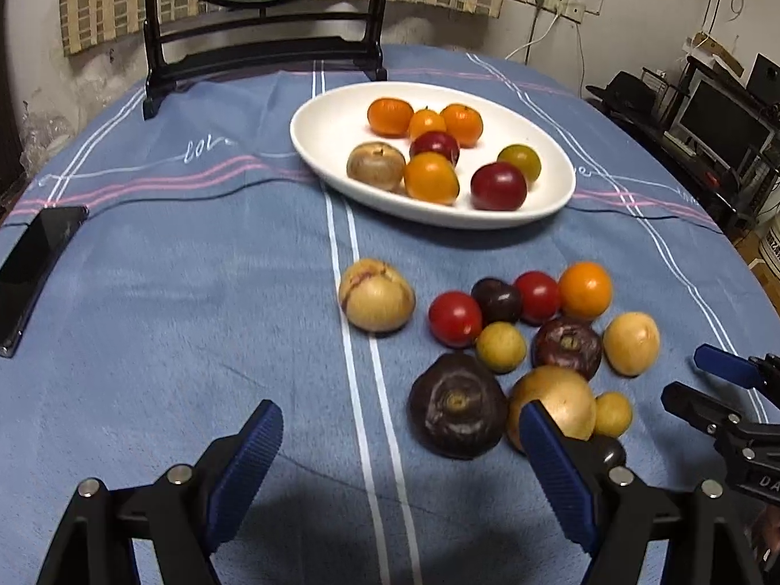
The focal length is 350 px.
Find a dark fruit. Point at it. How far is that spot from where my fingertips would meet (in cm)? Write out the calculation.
Where the fingertips would meet: pixel (398, 400), depth ≈ 13.1 cm
Dark fruit: pixel (458, 406), depth ≈ 14.6 cm
Forward = object depth - fingertip depth = 14.6 - 13.1 = 1.5 cm
Right of the fingertips ≈ 2.6 cm
Down from the fingertips ≈ 0.7 cm
Distance = √(forward² + right² + down²) = √(1.5² + 2.6² + 0.7²) = 3.1 cm
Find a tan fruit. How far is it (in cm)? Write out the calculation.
Position in the image: (375, 295)
Opposite edges: (349, 266), (399, 327)
Size in pixels = √((399 - 349)² + (327 - 266)²) = 79 px
Physical size ≈ 3.9 cm
Distance = focal length × physical size / size in pixels = 350 × 3.9 / 79 = 17.3 cm
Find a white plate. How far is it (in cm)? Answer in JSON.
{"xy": [330, 124], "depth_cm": 29.8}
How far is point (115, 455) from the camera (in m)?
0.120
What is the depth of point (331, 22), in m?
0.825
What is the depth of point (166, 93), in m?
0.379
